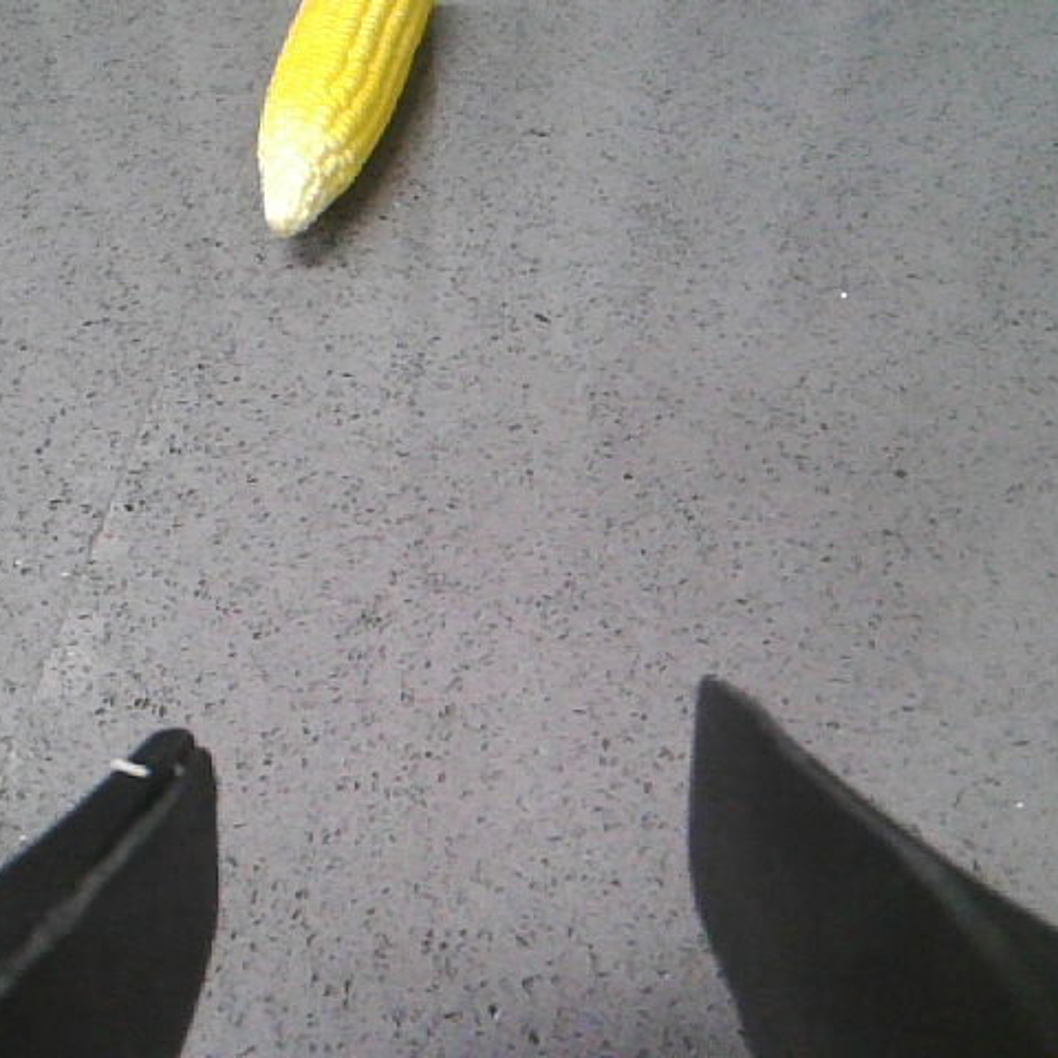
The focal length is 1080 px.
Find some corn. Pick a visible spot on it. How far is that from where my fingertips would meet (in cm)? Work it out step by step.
Where the fingertips would meet: at (466, 801), depth ≈ 11.7 cm
Corn: at (344, 60), depth ≈ 39.8 cm
Forward = object depth - fingertip depth = 39.8 - 11.7 = 28.1 cm
Right of the fingertips ≈ -3.7 cm
Down from the fingertips ≈ -19.3 cm
Straight-line distance = √(forward² + right² + down²) = √(28.1² + (-3.7)² + (-19.3)²) = 34.3 cm
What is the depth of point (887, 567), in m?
0.31
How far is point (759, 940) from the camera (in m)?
0.10
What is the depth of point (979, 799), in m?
0.27
